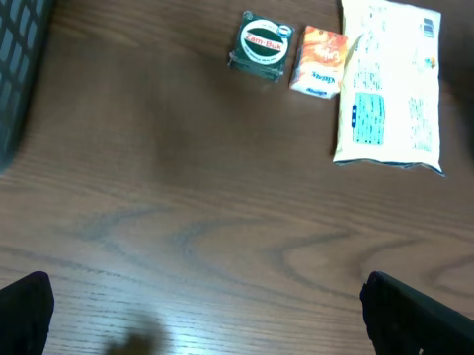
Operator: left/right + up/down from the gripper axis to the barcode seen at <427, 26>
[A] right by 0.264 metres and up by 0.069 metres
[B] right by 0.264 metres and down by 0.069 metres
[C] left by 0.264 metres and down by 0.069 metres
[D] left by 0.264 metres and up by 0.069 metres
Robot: [A] right by 0.264 metres and up by 0.069 metres
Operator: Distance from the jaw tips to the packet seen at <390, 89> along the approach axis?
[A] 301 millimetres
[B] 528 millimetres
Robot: [A] 301 millimetres
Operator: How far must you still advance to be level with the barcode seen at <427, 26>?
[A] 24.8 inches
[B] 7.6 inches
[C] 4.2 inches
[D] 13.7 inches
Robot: [D] 13.7 inches
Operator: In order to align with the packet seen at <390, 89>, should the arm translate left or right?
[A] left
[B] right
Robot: [B] right
